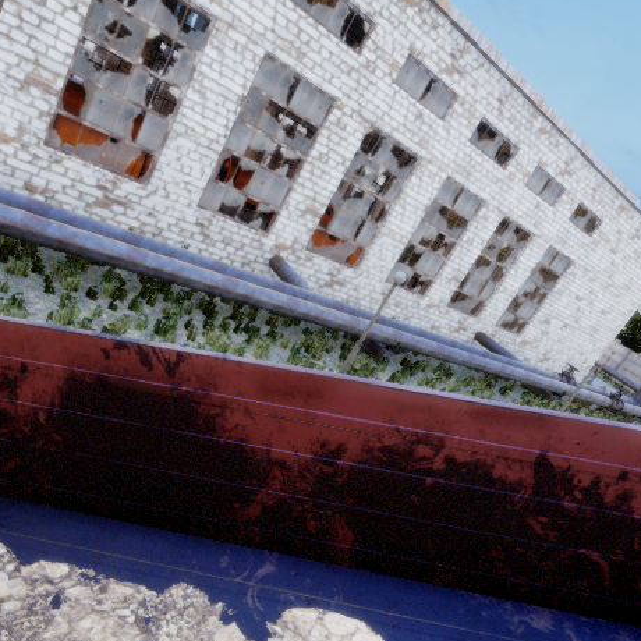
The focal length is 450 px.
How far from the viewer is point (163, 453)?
119 inches

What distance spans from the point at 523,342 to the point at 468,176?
505 inches

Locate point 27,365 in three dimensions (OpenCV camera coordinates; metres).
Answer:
(-1.95, 0.30, 2.90)

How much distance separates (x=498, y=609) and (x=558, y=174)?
2255 centimetres

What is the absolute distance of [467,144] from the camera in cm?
1784

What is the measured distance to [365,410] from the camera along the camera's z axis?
282 centimetres

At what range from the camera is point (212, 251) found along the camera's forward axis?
1523cm

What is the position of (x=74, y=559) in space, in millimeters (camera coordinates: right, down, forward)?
(-1564, 1508, 2859)

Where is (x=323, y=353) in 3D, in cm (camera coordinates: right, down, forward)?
(9, 97, 1374)

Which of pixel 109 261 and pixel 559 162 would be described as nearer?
pixel 109 261

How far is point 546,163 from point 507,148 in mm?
5952

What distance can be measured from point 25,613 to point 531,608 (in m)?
3.08

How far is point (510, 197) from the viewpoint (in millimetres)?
20550

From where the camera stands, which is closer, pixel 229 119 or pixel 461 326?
pixel 229 119

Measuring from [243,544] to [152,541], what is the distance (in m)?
0.62

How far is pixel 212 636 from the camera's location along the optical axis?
2536mm

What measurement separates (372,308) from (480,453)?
57.4ft

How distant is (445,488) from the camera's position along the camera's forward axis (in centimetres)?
294

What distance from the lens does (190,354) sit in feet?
9.16

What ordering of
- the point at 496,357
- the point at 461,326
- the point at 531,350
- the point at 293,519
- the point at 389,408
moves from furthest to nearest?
1. the point at 531,350
2. the point at 461,326
3. the point at 496,357
4. the point at 293,519
5. the point at 389,408

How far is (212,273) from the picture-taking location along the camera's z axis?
10.9 m

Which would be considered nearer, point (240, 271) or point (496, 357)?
point (240, 271)

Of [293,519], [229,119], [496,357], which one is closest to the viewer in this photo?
[293,519]
